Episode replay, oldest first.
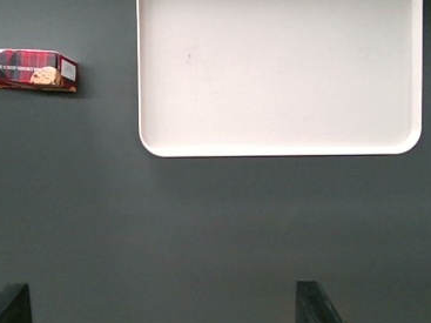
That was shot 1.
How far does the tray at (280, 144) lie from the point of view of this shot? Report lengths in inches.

The depth is 25 in.

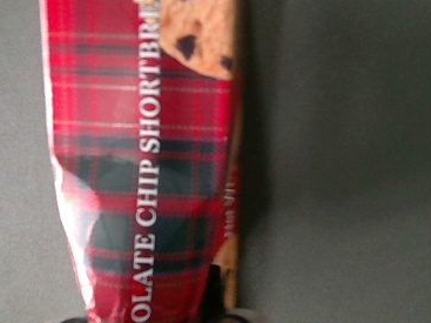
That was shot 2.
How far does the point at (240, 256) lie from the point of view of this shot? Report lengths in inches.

8 in.

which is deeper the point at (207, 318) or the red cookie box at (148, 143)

It's the point at (207, 318).

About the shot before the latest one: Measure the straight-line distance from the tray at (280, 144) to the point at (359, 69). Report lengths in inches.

Roughly 6 in.

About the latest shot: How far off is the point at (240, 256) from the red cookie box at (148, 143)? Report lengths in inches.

4 in

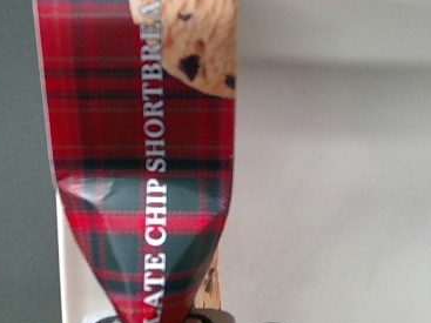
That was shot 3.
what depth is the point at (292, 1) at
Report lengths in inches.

8 in.

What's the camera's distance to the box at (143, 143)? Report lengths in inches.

Close to 4 in.

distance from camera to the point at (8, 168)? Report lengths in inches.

8 in, roughly.

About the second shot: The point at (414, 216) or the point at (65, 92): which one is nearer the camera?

The point at (65, 92) sits closer.

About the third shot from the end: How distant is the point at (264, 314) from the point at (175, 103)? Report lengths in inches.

Estimated: 12 in.

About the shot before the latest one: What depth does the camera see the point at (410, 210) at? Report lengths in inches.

7 in or so.

